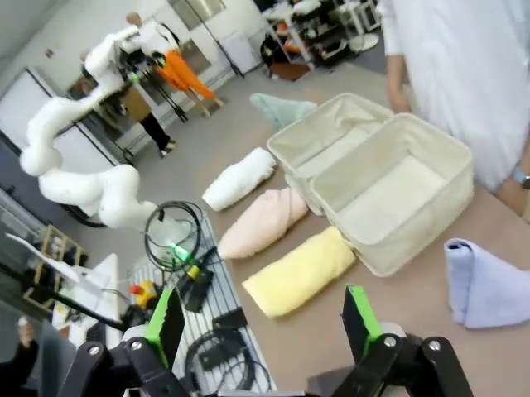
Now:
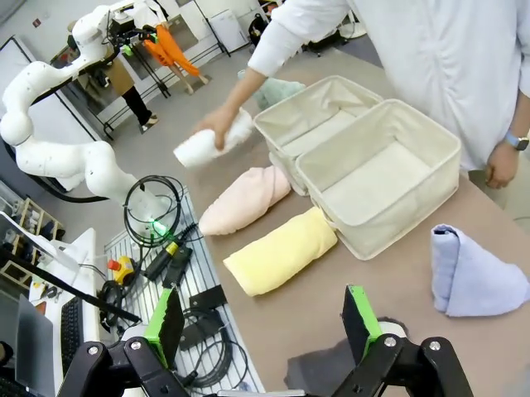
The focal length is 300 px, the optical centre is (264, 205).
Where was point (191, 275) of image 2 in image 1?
[213, 297]
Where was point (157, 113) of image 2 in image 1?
[175, 138]
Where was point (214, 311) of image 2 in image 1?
[237, 332]
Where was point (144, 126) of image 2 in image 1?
[163, 151]
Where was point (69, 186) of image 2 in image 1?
[91, 212]
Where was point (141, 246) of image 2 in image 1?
[162, 270]
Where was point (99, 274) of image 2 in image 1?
[123, 298]
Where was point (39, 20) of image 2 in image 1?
[51, 50]
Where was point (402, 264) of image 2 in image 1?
[420, 279]
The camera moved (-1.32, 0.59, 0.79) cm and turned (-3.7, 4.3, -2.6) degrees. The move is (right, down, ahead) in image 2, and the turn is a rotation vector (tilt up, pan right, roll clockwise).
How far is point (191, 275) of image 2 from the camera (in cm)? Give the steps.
Match in image 1: (213, 297)
Lens distortion: small
Corrected for the turn = (213, 297) rotated by (3.7, -4.3, 2.6) degrees = (187, 275)
Shift in x = 187 - 191 = -4 px, too small to triangulate
Depth by eye: about 92.3 cm
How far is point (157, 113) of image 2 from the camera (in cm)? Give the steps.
Match in image 1: (175, 138)
Lens distortion: too large to triangulate
Depth by eye: about 378.9 cm
